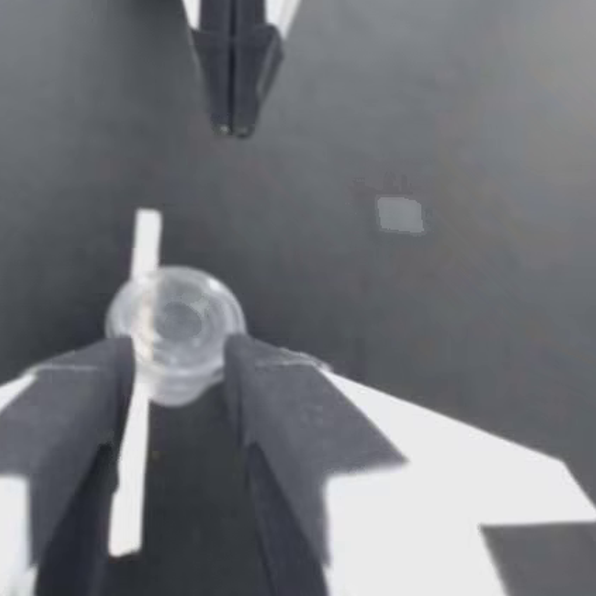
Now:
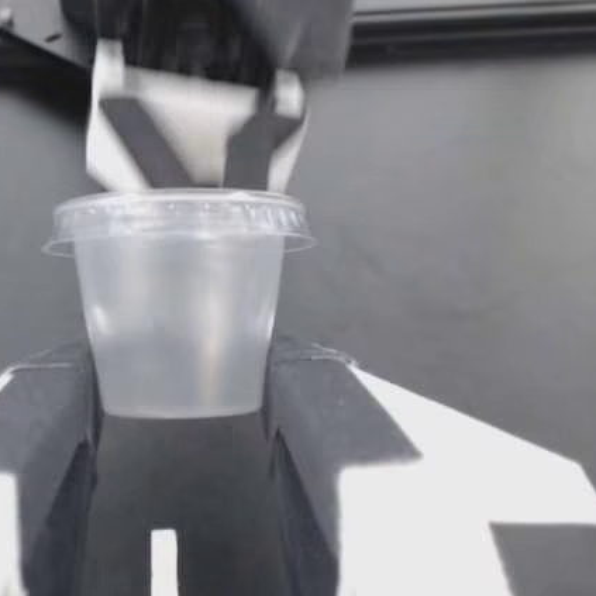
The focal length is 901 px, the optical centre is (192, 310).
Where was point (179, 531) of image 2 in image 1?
[162, 211]
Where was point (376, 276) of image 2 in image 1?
[365, 37]
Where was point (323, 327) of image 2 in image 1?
[311, 71]
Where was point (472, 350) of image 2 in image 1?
[441, 109]
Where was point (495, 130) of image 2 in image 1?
out of view
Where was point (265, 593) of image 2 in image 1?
[232, 268]
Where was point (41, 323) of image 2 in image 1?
[49, 27]
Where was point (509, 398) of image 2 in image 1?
[466, 152]
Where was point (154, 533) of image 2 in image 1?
[139, 209]
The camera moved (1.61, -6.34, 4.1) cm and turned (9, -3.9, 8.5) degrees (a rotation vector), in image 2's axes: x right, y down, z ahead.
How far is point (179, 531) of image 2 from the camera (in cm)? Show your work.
In image 1: (162, 211)
Lens distortion: small
With the camera's turn undone = (162, 211) rotated by (-9, 3.9, -8.5) degrees = (219, 353)
Parallax in y = 353 - 531 = -178 px
Pixels from centre = 353 - 310 = 43 px
Depth = (focal length * move down - pixels from centre * move ahead) / parallax = (901 * (-6.34) - 43 * 4.1) / (-178) = (-5712.34 - 176.3) / (-178) = -5888.64 / (-178) = 33.1 cm
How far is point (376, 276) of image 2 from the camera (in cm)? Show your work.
In image 1: (365, 37)
Lens distortion: small
With the camera's turn undone = (365, 37) rotated by (-9, 3.9, -8.5) degrees = (391, 156)
Parallax in y = 156 - 276 = -120 px
Pixels from centre = 156 - 310 = -154 px
Depth = (focal length * move down - pixels from centre * move ahead) / parallax = (901 * (-6.34) - (-154) * 4.1) / (-120) = (-5712.34 - (-631.4)) / (-120) = -5080.94 / (-120) = 42.3 cm
